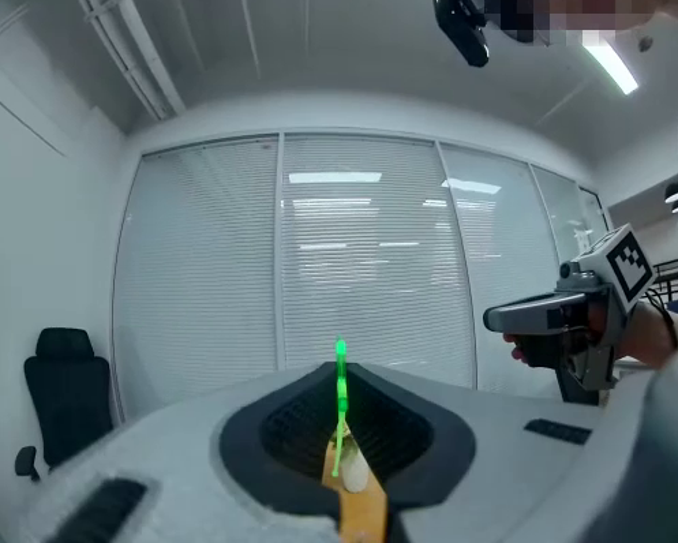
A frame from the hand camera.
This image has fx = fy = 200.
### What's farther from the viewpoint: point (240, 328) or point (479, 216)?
point (479, 216)

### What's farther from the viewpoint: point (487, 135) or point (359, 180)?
point (487, 135)

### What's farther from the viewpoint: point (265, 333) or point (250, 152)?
point (250, 152)

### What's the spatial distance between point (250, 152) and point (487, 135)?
about 76 inches

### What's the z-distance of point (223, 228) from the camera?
about 40 inches

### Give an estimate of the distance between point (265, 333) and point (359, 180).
about 39 inches

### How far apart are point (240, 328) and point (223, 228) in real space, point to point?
about 21 inches

